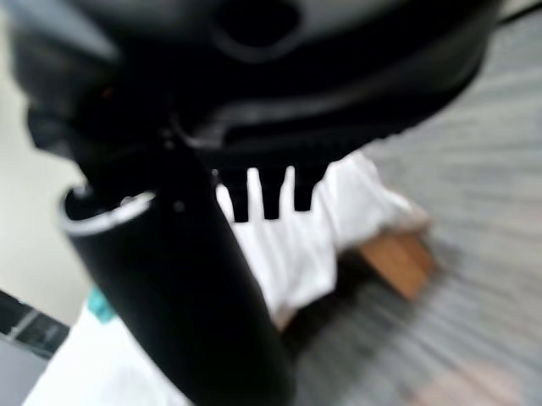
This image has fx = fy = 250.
1. Report the depth value at the surface at (527,230).
0.625 m.
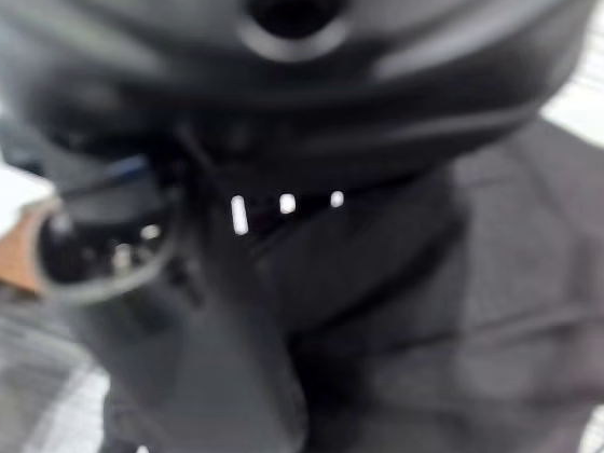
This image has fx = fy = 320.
2. Report the depth value at the surface at (85,282).
0.062 m.
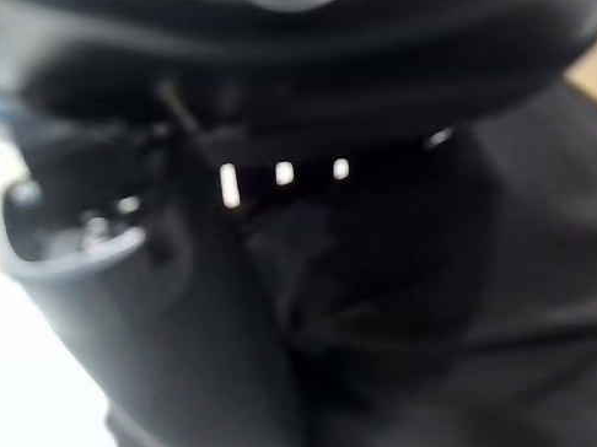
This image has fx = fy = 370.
3. Report the depth value at the surface at (550,113).
0.119 m.
